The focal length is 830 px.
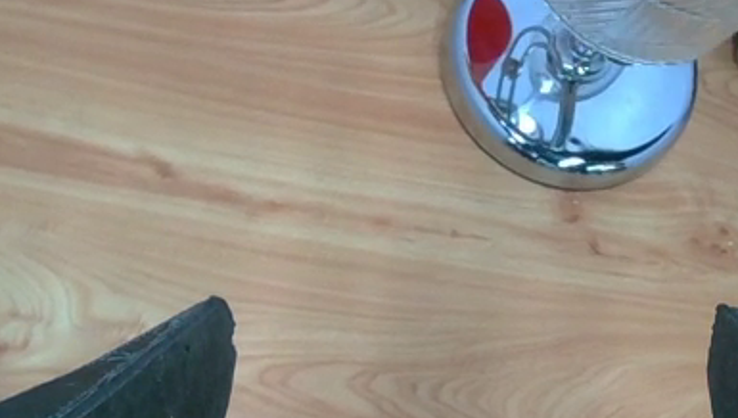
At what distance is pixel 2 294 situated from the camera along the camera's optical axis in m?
0.402

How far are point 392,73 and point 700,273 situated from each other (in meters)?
0.201

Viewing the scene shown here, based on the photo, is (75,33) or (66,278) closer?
(66,278)

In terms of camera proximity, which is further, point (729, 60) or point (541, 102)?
point (729, 60)

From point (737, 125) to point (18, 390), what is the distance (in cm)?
40.0

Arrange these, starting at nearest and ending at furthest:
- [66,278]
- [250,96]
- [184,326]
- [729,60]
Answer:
[184,326]
[66,278]
[250,96]
[729,60]

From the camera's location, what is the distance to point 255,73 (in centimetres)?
44.6

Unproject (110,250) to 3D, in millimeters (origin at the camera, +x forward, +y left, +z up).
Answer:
(412, 121, -20)

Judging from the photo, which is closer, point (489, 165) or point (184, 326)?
point (184, 326)

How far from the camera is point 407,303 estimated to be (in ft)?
1.367

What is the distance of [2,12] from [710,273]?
1.291ft

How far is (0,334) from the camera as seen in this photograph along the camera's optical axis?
397mm

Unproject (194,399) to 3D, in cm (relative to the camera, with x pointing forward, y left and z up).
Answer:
(13.2, 2.6, -3.0)

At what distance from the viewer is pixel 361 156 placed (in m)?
0.438

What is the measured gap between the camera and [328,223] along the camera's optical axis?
426mm

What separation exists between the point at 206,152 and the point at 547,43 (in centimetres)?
18.7

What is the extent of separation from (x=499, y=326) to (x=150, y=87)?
0.215 metres

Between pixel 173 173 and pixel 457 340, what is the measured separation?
0.536ft

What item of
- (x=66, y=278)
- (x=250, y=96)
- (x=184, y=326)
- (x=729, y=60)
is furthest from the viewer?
(x=729, y=60)

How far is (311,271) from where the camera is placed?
1.370ft

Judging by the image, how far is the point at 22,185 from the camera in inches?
16.47

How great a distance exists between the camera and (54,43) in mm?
441

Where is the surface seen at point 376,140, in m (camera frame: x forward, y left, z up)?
(0.441, -0.005, 0.036)
